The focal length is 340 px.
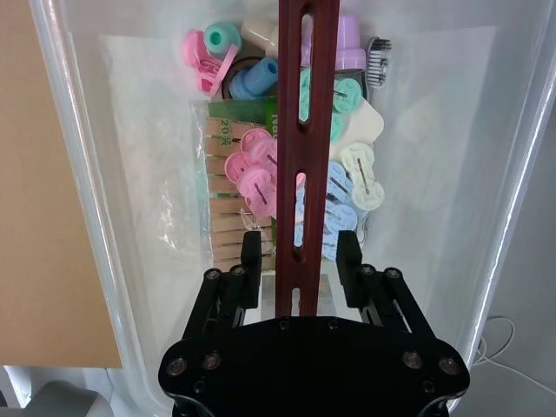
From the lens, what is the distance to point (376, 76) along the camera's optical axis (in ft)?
0.828

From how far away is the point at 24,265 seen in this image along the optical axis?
398 millimetres

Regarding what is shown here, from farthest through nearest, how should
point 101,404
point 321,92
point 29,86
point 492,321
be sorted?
point 492,321 > point 101,404 > point 29,86 > point 321,92

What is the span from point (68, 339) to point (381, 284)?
45.7 centimetres

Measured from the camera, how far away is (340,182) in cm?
26.8

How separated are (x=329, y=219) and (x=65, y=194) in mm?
282

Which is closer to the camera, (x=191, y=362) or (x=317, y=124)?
(x=191, y=362)

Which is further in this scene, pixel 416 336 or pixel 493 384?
pixel 493 384

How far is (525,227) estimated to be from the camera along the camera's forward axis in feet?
3.144

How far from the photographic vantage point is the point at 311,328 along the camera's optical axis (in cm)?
12.0

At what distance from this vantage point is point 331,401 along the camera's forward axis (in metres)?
0.097

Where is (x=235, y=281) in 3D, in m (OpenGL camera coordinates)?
(-0.018, -0.032, -0.150)

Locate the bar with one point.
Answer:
(300, 130)

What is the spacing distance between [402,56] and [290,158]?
0.549 feet

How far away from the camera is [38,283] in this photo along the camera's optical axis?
1.338 feet

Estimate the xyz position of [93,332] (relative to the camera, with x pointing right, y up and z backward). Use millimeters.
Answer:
(-237, -160, -439)

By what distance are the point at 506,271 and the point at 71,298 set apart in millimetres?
1122

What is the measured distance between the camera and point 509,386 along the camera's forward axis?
119.5 cm
